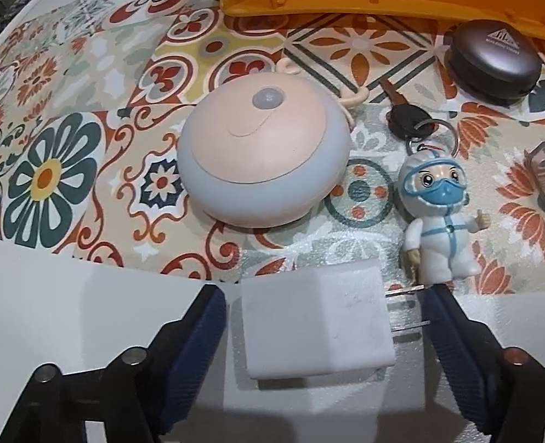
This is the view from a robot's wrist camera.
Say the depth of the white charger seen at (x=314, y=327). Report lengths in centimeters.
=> The depth is 9.9 centimeters.
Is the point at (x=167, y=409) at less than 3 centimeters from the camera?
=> No
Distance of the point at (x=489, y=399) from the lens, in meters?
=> About 0.058 meters from the camera.
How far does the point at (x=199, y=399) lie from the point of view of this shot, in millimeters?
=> 117 millimeters.
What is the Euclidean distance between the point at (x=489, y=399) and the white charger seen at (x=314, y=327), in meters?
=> My estimate is 0.055 meters.
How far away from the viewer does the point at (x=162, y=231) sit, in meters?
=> Around 0.147 meters.
